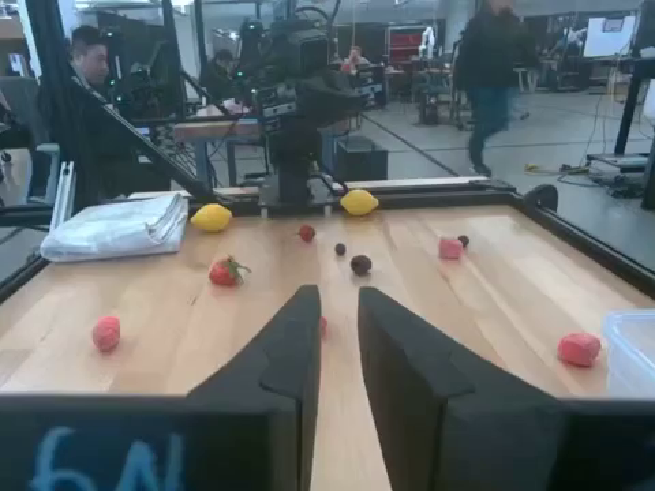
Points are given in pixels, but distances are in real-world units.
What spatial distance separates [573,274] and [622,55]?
12.490ft

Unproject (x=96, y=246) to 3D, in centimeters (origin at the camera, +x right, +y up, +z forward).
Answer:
(-30.6, -0.1, 56.2)

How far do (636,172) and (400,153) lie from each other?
1826mm

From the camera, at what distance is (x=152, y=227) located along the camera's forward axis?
1.904 ft

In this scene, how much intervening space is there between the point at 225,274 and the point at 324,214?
27.3 centimetres

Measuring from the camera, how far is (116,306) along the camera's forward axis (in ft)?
1.54

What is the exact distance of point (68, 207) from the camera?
0.67 m

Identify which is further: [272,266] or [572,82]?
[572,82]

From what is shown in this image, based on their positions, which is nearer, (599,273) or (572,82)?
(599,273)

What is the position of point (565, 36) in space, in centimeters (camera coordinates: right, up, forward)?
(213.8, 189.2, 413.1)

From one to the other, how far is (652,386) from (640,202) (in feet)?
12.43

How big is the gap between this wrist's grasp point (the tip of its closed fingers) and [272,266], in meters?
0.45

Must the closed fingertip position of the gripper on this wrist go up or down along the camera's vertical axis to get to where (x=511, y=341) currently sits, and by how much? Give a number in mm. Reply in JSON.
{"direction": "down", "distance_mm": 67}

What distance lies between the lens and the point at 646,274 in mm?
492

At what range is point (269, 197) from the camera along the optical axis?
740 millimetres

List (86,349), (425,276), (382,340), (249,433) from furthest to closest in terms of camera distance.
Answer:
1. (425,276)
2. (86,349)
3. (382,340)
4. (249,433)

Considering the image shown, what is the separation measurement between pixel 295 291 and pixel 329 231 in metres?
0.19

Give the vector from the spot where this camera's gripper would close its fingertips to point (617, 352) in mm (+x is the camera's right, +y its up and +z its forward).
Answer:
(165, -44, 158)

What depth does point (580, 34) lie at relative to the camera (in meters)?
4.06

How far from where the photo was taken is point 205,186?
726 millimetres

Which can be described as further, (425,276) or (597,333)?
(425,276)

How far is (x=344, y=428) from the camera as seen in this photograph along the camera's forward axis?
309 millimetres

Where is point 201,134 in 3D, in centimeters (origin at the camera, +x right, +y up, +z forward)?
(-54.8, 48.1, 187.7)

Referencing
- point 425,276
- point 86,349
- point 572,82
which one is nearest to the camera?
point 86,349

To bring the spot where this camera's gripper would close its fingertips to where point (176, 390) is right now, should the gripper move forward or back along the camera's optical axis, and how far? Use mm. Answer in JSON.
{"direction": "forward", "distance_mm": 234}

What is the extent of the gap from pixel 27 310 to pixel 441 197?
24.52 inches

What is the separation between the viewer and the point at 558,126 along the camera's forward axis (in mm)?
4547
